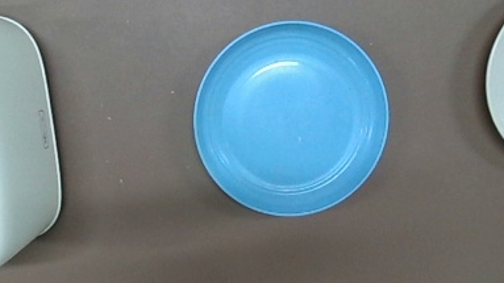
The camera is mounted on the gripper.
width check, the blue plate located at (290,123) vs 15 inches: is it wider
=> no
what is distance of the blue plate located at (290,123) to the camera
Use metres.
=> 0.535 metres
